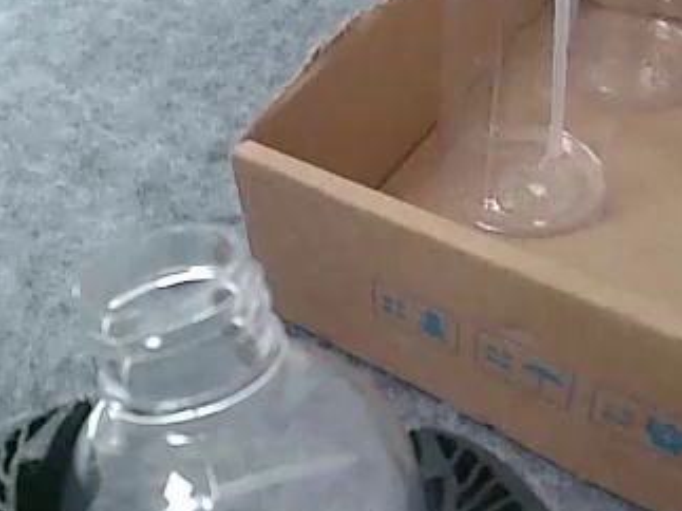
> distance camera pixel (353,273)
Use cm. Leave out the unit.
19.4
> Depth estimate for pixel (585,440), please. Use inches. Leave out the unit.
7.4
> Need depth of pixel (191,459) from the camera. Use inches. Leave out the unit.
4.5
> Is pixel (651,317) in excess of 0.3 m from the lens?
no
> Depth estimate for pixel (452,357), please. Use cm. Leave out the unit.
19.5
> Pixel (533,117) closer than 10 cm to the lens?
no
